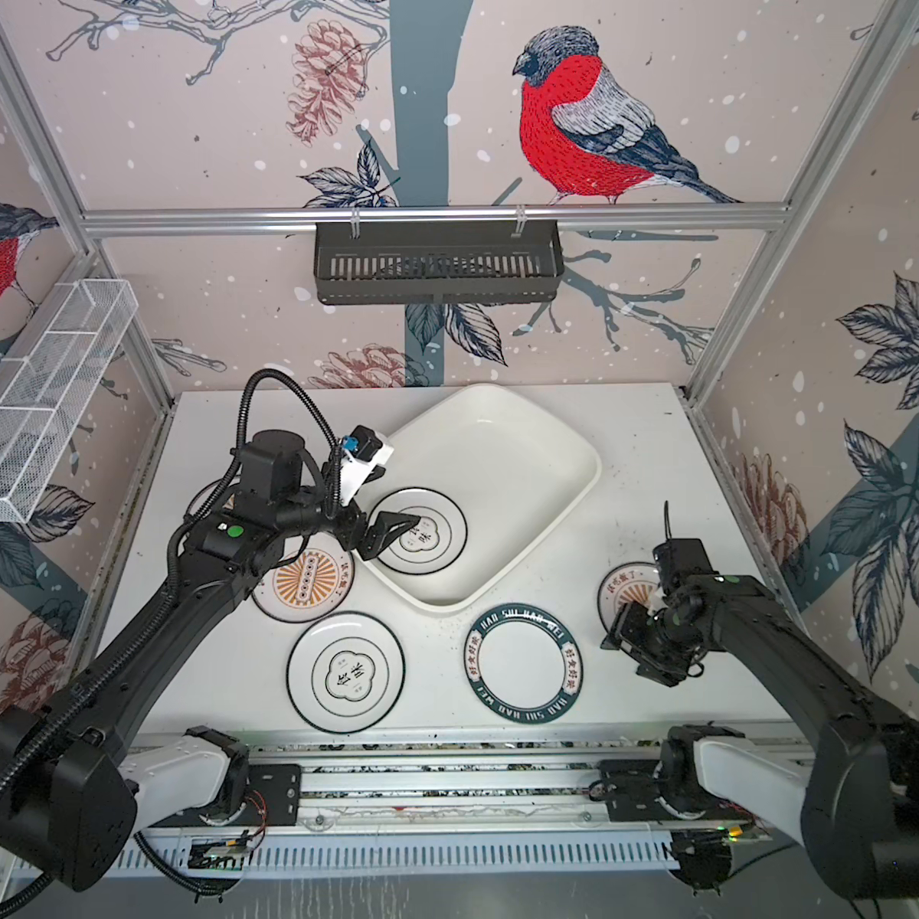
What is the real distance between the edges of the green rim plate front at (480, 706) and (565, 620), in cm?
19.1
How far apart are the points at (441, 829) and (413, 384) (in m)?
0.834
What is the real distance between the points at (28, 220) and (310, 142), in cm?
45.1
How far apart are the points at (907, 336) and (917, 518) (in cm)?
23.5
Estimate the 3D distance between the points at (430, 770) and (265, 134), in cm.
97.7
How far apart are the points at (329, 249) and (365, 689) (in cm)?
71.7
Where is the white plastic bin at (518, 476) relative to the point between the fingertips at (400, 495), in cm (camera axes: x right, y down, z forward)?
23.3, -0.3, 34.8
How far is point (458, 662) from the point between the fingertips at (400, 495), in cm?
30.6
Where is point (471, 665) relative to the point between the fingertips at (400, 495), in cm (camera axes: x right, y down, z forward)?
10.9, 27.1, 10.3
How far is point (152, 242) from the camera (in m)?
1.005
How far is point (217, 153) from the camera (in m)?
0.902
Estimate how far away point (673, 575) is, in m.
0.719
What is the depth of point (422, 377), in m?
1.258
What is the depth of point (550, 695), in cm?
82.6
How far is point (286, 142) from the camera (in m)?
0.879
